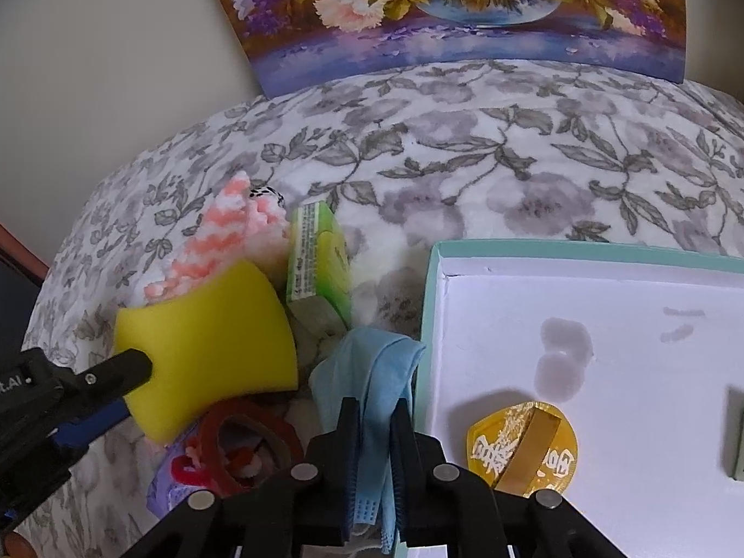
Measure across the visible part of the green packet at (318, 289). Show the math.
Actual size ≈ 7.6 cm
Endpoints: (318, 201), (318, 337)
Apparent size = 337 − 201 = 136 px
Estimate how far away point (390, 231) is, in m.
0.214
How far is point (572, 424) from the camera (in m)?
0.134
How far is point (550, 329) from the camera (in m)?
0.156
